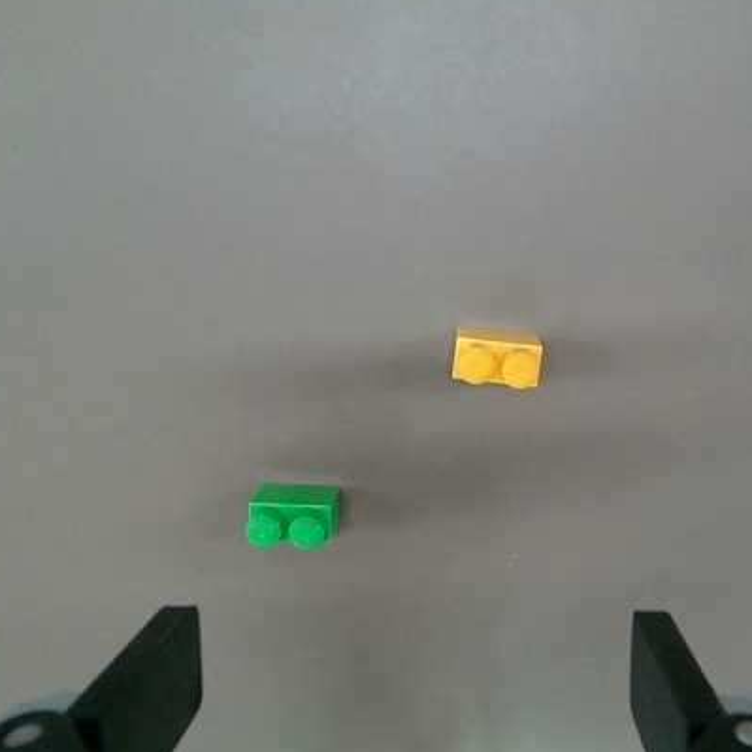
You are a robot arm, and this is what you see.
Input: Tap the green brick @ (x=291, y=511) on its left side, camera view. Does the green brick @ (x=291, y=511) end up farther or closer, relative to the yellow block @ (x=504, y=359)?
Output: Closer.
Input: Does moving the green brick @ (x=291, y=511) a short way to the right in the image take it farther from the yellow block @ (x=504, y=359)?
Output: No.
